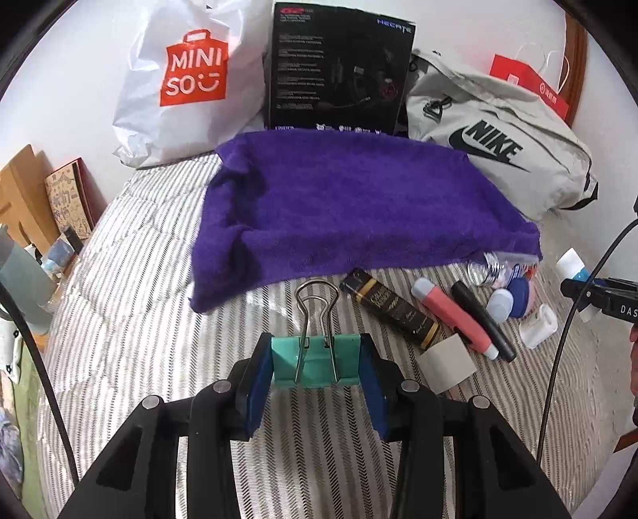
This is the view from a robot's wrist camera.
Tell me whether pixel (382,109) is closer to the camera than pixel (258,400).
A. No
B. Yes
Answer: A
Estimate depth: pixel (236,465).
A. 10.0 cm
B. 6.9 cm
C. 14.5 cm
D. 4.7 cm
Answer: A
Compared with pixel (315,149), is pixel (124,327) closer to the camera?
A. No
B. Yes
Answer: B
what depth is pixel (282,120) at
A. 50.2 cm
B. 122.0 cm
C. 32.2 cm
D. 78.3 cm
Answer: C
